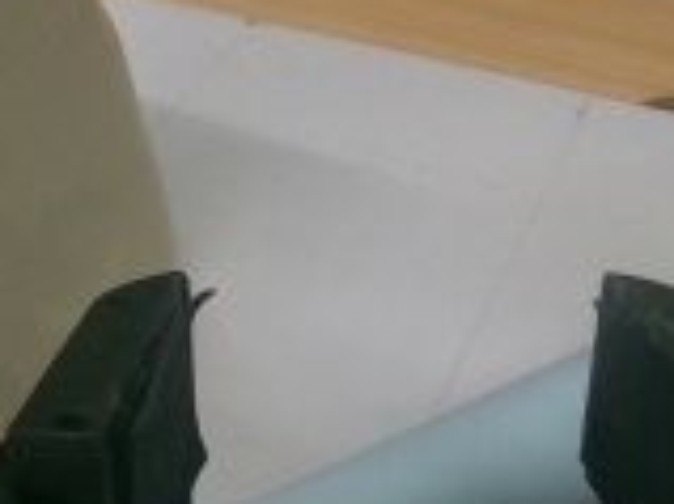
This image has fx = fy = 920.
Operator: How far back from the lens is the spot at (320, 459)?
Robot: 206 mm
Operator: distance the handle at pixel (421, 480) and the spot at (307, 290)
Robot: 82 mm
Operator: Seen from the camera, which is farther off, the spot at (205, 103) or the spot at (667, 400)?
Robot: The spot at (205, 103)
